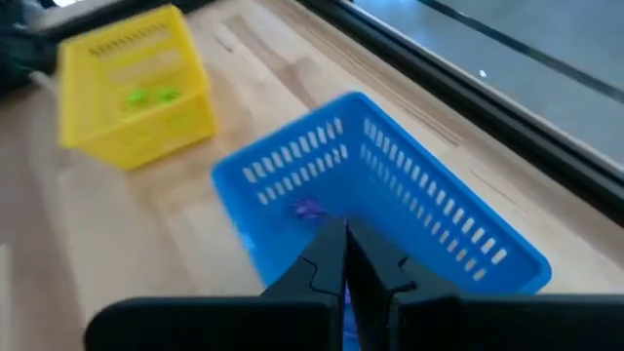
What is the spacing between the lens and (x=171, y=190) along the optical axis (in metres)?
0.26

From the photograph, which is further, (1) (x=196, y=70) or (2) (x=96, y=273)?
(1) (x=196, y=70)

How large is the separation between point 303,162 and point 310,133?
0.02m

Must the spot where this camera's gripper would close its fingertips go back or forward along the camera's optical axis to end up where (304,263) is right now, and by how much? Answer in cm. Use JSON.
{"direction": "back", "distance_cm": 3.8}

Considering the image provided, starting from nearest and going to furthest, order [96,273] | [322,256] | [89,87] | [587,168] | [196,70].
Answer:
[322,256] → [587,168] → [96,273] → [196,70] → [89,87]

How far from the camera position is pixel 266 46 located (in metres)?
0.36

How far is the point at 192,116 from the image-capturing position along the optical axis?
255mm

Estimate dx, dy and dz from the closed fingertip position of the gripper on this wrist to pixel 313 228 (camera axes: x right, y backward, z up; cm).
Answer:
(-1.4, -11.8, -1.9)

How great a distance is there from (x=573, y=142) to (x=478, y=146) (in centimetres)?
6.1

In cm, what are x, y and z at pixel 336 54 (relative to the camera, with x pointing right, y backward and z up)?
(2.0, -33.6, 12.9)

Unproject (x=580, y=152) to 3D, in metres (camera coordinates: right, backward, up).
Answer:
(0.180, -0.215, 0.016)

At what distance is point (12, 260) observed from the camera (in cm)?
24.4

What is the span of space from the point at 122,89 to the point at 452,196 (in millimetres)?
344

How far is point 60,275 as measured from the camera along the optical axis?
232 millimetres

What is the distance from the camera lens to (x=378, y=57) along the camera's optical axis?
1.063 ft

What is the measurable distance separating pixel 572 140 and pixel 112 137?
0.34m

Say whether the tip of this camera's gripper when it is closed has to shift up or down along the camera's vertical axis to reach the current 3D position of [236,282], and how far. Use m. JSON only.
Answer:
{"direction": "down", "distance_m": 0.053}

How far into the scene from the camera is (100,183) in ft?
0.91

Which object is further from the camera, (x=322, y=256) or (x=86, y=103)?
(x=86, y=103)

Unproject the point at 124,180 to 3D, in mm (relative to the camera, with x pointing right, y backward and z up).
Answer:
(-169, -275, -4)

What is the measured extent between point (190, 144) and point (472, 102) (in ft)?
0.80

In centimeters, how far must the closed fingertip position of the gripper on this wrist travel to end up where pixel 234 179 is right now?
11.5

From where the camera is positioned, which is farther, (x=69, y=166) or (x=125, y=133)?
(x=69, y=166)

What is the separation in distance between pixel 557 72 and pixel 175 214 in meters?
1.49

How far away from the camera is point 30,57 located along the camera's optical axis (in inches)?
14.28

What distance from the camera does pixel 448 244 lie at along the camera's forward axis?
0.20 metres

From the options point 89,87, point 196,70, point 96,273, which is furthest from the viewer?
point 89,87
